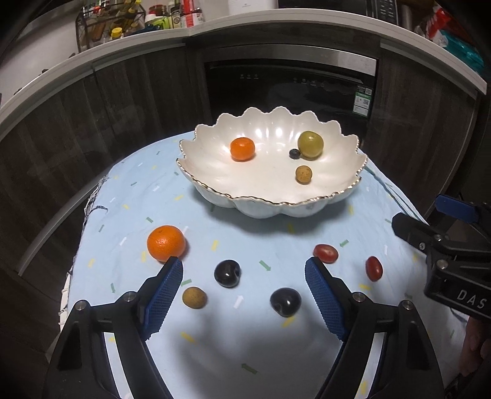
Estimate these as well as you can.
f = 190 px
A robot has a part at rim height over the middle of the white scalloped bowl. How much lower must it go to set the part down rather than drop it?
6 centimeters
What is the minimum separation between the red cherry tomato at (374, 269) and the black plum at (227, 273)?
14 centimeters
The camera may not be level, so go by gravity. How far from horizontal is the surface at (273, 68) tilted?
87 degrees
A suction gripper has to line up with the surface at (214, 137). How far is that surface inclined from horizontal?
54 degrees
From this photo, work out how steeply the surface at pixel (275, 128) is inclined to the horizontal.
44 degrees
